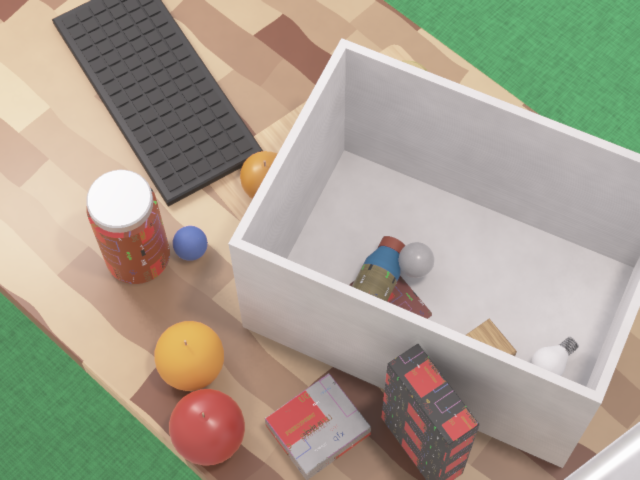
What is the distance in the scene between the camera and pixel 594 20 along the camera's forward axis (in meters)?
2.72

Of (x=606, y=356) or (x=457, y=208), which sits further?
(x=457, y=208)

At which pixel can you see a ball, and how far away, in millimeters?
(416,260), 1420 millimeters

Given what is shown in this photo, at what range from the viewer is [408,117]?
141.1cm

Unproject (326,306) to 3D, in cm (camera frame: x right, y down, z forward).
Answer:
(0.6, 6.6, 128.0)

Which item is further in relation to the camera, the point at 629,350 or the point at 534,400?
the point at 629,350

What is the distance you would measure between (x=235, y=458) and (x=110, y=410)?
1.02m

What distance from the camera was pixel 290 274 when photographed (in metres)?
1.25

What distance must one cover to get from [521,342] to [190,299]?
14.69 inches

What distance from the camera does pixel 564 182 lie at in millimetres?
1382

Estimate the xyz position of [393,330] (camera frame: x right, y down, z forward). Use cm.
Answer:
(7.1, 8.7, 125.5)

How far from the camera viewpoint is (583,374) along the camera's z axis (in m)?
1.42

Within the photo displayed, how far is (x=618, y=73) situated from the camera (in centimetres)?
266.1

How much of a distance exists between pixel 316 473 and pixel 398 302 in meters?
0.21

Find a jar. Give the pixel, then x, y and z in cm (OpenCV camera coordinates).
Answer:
(128, 226), at (-19.8, -1.4, 134.5)

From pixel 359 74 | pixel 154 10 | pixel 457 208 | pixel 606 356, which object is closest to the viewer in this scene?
pixel 606 356

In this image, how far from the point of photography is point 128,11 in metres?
1.61

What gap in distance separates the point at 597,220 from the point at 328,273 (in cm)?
30.5

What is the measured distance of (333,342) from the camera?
4.466 feet
